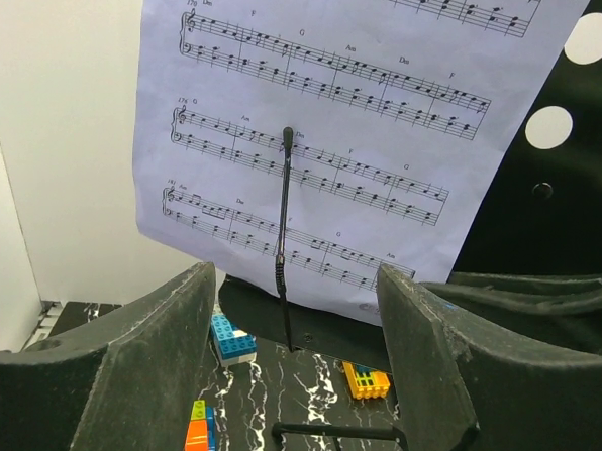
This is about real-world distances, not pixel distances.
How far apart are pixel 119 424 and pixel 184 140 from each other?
0.20 m

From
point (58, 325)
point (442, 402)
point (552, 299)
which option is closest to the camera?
point (442, 402)

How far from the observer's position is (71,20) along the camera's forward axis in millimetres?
550

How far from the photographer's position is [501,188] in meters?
0.22

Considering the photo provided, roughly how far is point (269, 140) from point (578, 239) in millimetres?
184

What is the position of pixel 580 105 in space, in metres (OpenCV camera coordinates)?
(0.141, -0.061, 0.197)

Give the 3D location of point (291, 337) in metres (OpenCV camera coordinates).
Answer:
(-0.006, 0.071, 0.252)

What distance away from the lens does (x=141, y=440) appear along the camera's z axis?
0.08 meters

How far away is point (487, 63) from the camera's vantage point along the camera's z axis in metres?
0.19

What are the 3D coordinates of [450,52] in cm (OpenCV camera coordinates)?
(7.4, -8.5, 19.2)

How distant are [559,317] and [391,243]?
11.0cm

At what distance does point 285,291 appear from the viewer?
258mm

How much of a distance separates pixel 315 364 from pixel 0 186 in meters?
0.64

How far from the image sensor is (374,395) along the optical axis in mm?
727

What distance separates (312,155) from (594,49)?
14.7cm

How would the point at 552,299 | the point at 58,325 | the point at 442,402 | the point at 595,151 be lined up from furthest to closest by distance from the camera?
the point at 58,325
the point at 552,299
the point at 595,151
the point at 442,402

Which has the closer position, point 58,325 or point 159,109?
point 159,109

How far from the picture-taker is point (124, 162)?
0.67 meters

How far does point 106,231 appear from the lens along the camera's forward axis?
738 millimetres

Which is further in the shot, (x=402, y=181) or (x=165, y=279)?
(x=165, y=279)

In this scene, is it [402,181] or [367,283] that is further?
[367,283]

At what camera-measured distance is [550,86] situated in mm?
197

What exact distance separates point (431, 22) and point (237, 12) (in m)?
0.10
